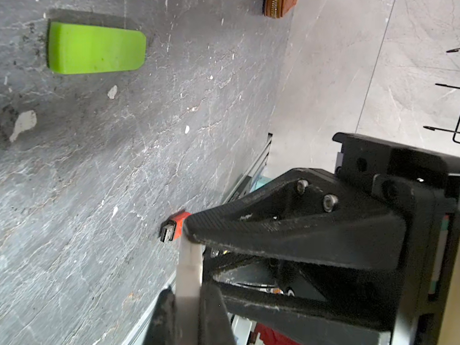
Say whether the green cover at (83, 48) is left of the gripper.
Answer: Yes.
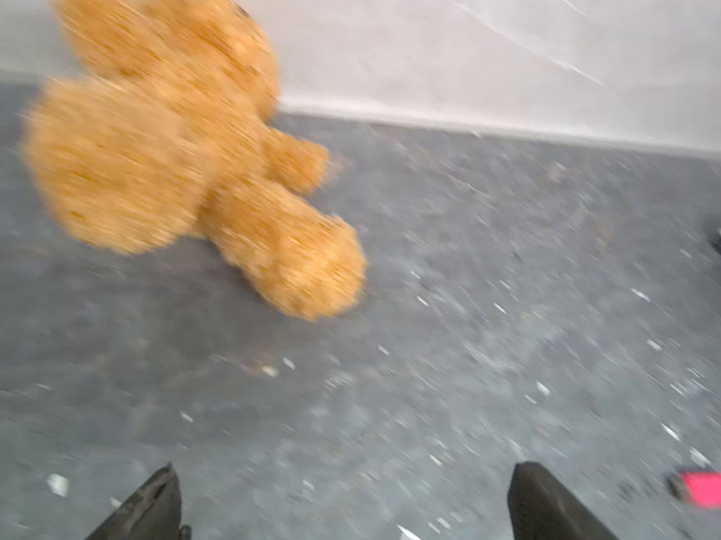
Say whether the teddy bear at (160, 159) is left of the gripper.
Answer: Yes.
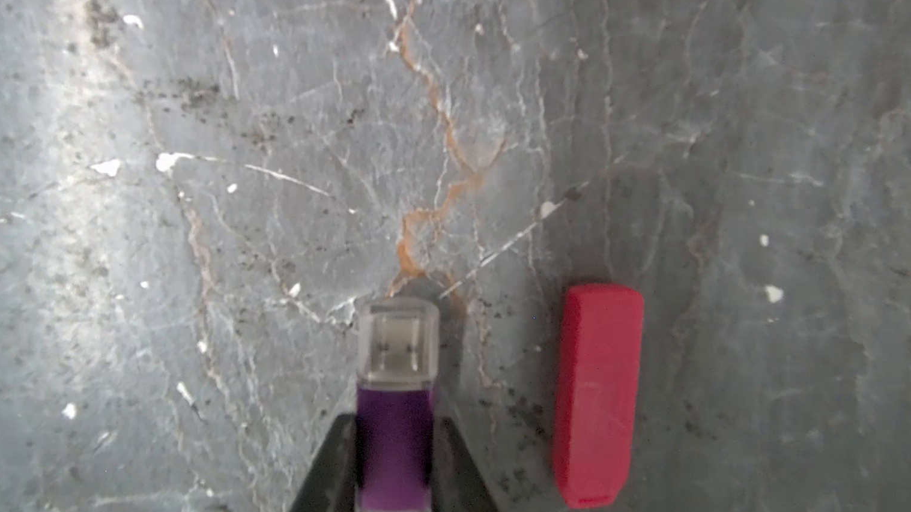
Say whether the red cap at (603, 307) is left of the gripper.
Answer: No.
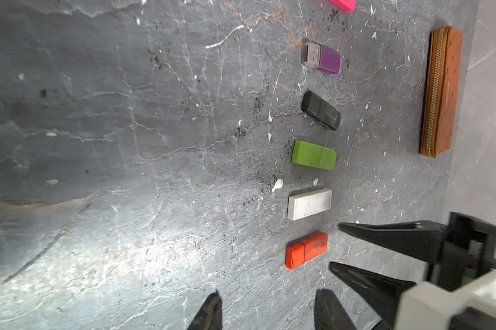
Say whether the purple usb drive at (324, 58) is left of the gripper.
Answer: No.
